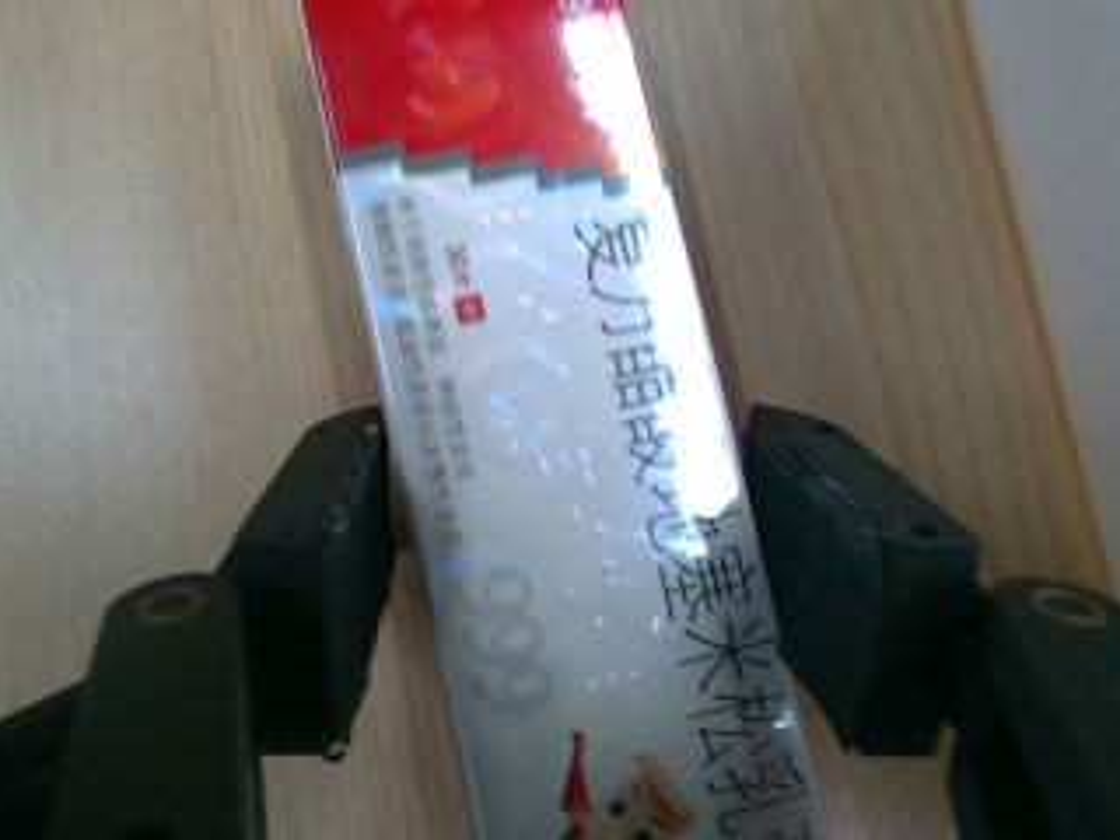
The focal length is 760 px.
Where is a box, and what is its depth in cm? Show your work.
Position in the image: (621, 687)
Edges: (399, 454), (717, 385)
Apparent size = sqrt((717 - 399)^2 + (454 - 385)^2) = 325 px
Actual size: about 3.6 cm
Distance from the camera = focal length * actual size / apparent size = 760 * 3.6 / 325 = 8.4 cm
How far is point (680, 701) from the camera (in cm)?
8.4
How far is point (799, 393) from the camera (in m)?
0.116
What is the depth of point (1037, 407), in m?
0.117
